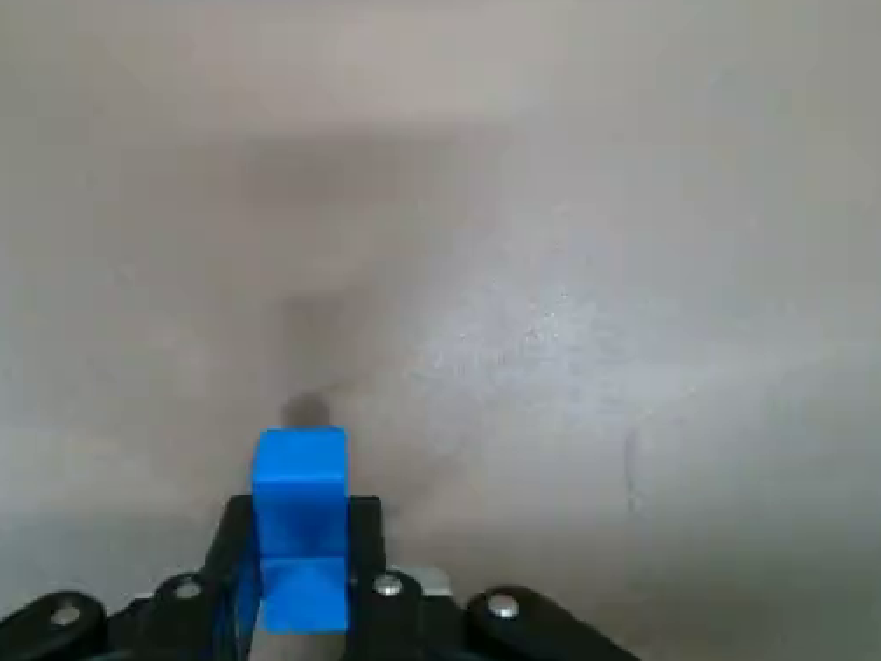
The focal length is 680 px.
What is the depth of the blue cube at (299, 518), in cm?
14.0
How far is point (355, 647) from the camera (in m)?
0.087
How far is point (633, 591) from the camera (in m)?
0.182
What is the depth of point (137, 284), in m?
0.147
